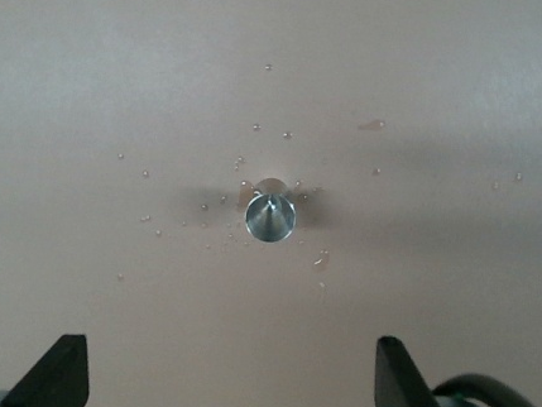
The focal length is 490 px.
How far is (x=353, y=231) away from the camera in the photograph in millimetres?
585

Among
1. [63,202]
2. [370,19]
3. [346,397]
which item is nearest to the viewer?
[370,19]

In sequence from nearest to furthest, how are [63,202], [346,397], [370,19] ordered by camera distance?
[370,19], [63,202], [346,397]

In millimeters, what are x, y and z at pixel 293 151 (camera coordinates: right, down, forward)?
(26, -61, 567)

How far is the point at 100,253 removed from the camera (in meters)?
0.592

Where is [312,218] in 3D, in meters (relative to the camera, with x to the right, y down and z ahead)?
(0.049, 0.017, 0.582)

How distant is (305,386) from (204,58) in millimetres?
417

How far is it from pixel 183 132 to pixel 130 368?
305 millimetres

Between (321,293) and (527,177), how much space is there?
0.277 m

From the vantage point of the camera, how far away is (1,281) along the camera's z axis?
60.0cm

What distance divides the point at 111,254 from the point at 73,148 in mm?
134

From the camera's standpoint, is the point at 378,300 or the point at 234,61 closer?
the point at 234,61

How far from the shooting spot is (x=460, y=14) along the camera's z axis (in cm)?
53.6

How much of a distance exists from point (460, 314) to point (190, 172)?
1.210ft

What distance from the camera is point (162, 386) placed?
0.626m

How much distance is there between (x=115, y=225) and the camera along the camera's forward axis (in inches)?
23.03

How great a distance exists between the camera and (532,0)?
533 millimetres

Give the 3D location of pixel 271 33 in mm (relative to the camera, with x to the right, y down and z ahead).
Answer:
(0, -191, 541)

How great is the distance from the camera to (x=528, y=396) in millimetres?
626

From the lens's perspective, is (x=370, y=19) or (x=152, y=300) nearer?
(x=370, y=19)

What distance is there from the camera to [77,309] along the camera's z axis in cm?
60.6

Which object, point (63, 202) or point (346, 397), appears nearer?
point (63, 202)

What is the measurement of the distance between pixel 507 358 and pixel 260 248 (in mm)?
335
